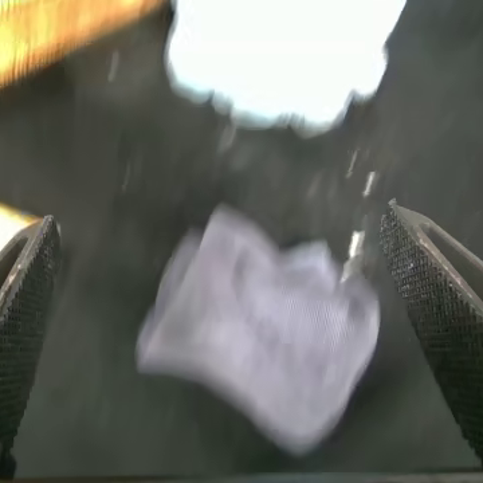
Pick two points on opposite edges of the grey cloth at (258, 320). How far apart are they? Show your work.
Physical size ≈ 12.3 cm
Edge pixels: (165, 270), (359, 375)
Size in pixels = √((359 - 165)² + (375 - 270)²) = 221 px
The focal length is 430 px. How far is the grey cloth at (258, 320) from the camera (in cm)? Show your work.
Distance = focal length · physical size / size in pixels = 430 · 12.3 / 221 = 23.9 cm
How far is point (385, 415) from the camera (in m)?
0.274
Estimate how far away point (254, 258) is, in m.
0.246
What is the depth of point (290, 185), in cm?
29.5
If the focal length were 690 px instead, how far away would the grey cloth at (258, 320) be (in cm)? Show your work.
Distance = focal length · physical size / size in pixels = 690 · 12.3 / 221 = 38.4 cm
